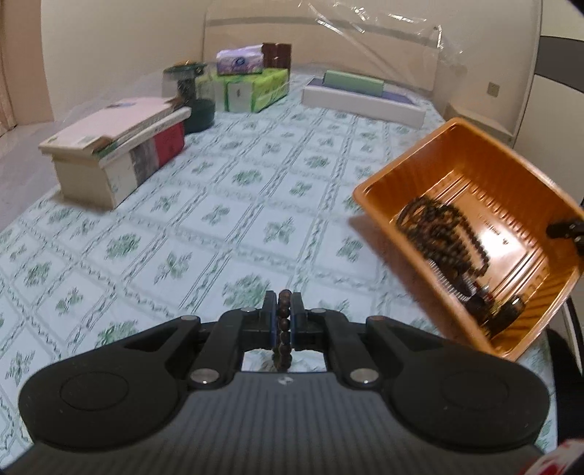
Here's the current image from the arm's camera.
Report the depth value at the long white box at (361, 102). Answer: around 66.9 centimetres
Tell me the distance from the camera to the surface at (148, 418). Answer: around 4.1 centimetres
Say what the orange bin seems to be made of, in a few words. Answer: Glossy plastic
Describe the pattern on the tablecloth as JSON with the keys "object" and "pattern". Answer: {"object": "tablecloth", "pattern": "small floral or leafy sprigs with a dotted diamond lattice"}
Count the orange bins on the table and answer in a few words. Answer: One orange bin
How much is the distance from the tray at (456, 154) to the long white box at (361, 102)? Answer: around 42.4 centimetres
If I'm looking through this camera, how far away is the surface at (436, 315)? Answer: around 23.6 centimetres
